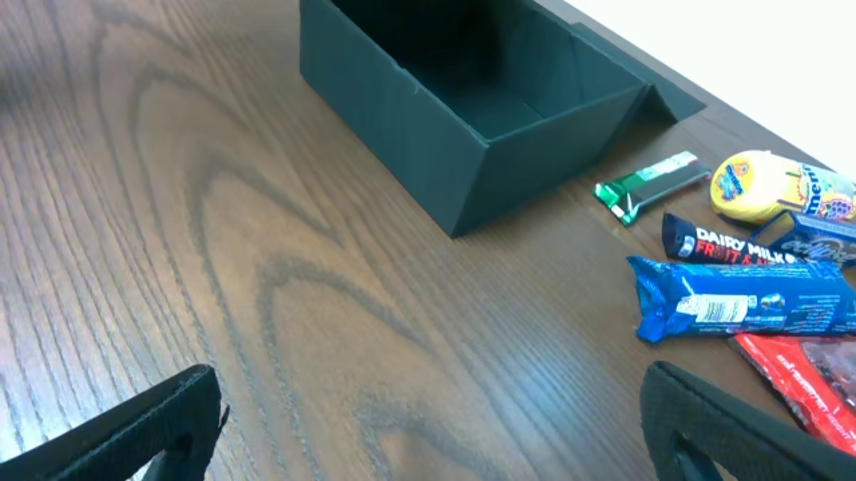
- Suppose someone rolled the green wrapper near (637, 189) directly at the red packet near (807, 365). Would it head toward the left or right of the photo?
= right
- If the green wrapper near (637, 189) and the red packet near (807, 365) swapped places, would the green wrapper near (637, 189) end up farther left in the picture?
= no
